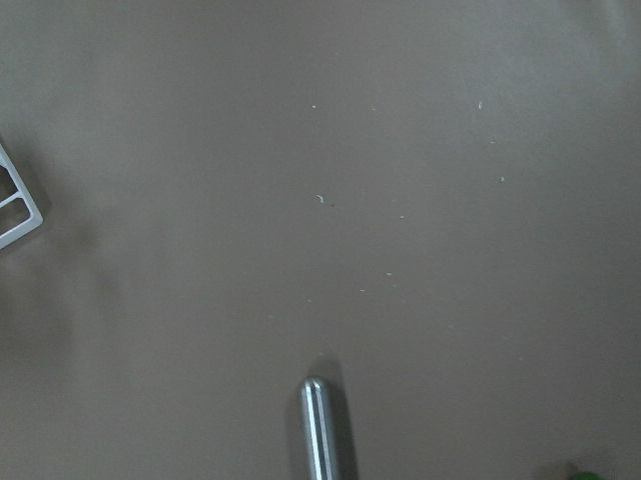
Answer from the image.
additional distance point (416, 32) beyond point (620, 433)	8.8 centimetres
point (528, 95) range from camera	41.5 centimetres
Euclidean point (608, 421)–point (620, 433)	1.2 centimetres
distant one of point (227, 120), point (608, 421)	point (227, 120)
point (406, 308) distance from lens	36.7 centimetres
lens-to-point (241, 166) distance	39.7 centimetres
